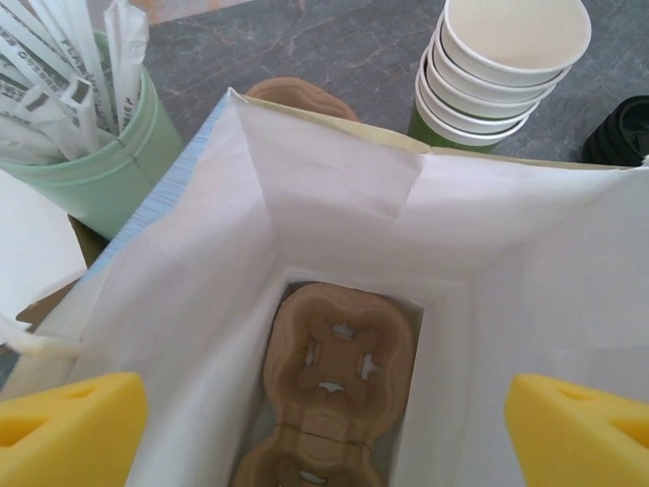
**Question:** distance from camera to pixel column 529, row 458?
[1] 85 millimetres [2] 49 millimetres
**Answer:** 1

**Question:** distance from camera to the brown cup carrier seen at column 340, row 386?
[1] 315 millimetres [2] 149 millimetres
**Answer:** 1

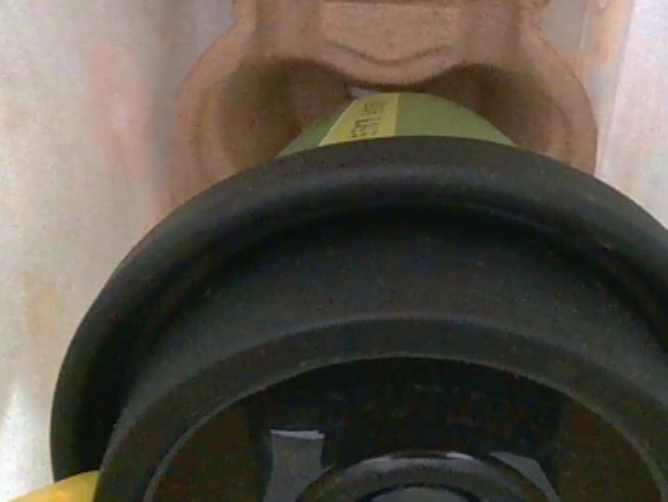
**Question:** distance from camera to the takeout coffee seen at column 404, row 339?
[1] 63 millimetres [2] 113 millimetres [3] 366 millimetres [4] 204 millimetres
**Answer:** 1

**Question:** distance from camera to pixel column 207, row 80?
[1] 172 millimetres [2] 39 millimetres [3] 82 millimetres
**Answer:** 1

